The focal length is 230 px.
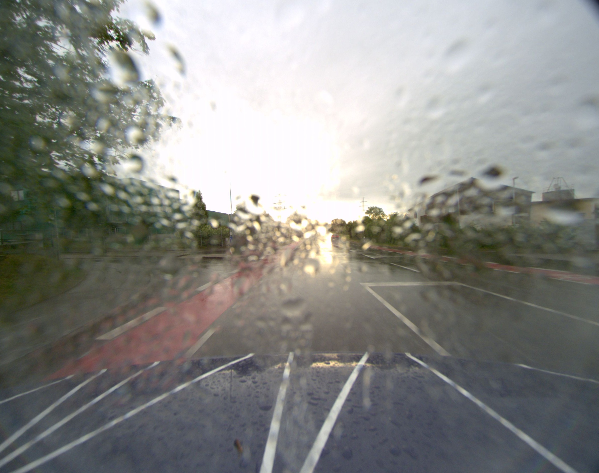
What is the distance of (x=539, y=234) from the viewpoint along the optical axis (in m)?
19.0

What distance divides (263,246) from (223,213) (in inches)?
1136

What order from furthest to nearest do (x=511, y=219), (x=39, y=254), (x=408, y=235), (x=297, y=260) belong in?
(x=511, y=219) > (x=408, y=235) > (x=297, y=260) > (x=39, y=254)

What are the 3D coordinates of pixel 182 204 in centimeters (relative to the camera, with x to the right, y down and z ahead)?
(-1951, -522, 3687)

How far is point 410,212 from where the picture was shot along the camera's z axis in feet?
142

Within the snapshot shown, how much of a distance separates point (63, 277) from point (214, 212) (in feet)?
160

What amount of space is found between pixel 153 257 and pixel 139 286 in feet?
33.1

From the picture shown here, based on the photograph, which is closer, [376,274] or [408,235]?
[376,274]

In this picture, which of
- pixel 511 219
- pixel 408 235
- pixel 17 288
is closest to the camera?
pixel 17 288

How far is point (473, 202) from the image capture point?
29.4m

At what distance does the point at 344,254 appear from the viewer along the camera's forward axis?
18343 mm

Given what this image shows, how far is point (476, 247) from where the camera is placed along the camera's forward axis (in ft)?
68.7

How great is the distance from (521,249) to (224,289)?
24103mm

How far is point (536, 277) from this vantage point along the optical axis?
8.24 m

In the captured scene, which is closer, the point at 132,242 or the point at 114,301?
the point at 114,301

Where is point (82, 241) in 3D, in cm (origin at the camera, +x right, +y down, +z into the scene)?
(-2663, 59, 2671)

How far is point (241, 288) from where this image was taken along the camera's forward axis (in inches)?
287

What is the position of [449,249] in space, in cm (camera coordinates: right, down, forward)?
(1429, 128, 2197)

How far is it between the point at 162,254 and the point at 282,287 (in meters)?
16.9

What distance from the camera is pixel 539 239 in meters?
19.0

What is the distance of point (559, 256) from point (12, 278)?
27.4m

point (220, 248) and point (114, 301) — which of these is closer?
point (114, 301)

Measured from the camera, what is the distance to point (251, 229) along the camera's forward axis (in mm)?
36341
